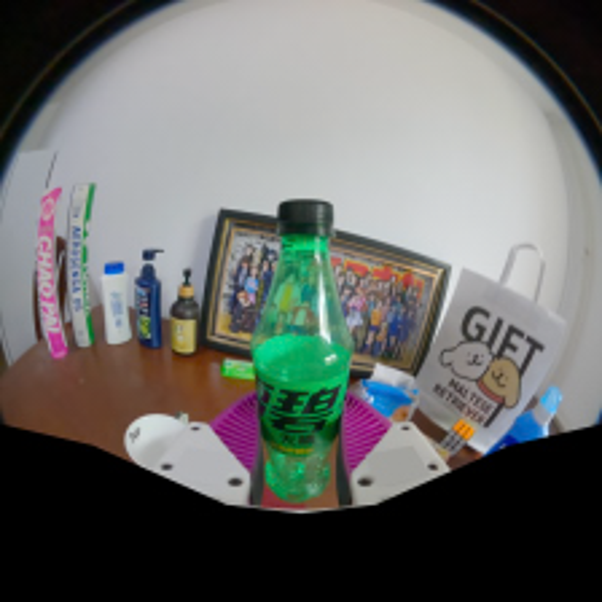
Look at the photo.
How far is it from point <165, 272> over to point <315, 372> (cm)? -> Best guess: 67.4 cm.
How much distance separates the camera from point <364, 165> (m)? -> Approximately 0.538 m.
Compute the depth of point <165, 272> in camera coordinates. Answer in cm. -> Maybe 61.5 cm.
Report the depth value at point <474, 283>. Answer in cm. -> Roughly 40.3 cm.
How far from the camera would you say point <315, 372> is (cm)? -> Around 9.4 cm.
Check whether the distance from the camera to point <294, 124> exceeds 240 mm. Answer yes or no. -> yes
